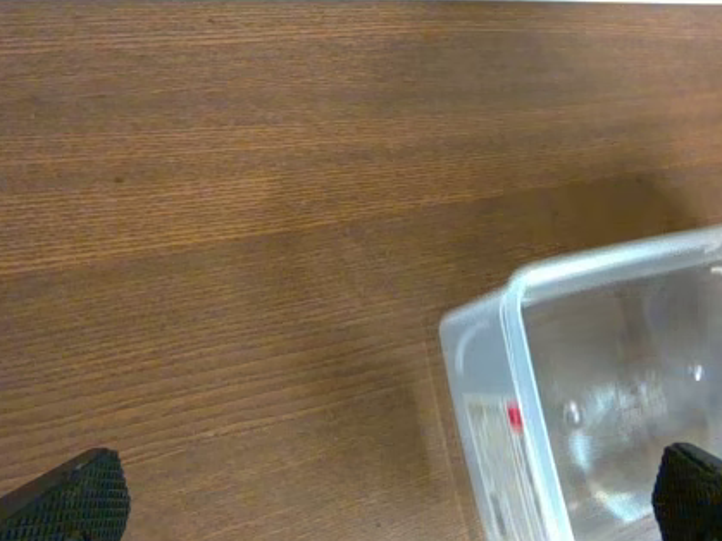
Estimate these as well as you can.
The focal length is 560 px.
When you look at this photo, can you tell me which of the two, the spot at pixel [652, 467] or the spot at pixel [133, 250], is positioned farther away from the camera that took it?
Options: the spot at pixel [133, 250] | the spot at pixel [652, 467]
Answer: the spot at pixel [652, 467]
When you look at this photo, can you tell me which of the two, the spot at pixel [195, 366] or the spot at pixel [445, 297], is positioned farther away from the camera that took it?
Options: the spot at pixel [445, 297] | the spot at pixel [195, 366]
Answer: the spot at pixel [445, 297]
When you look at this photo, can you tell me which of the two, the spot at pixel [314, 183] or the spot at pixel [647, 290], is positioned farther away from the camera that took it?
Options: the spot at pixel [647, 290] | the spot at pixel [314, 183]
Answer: the spot at pixel [647, 290]
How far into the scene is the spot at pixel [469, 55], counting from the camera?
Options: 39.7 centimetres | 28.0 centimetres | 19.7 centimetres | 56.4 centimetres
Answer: 39.7 centimetres
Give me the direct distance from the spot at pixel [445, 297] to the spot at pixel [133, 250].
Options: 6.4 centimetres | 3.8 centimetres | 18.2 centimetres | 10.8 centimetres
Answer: 18.2 centimetres
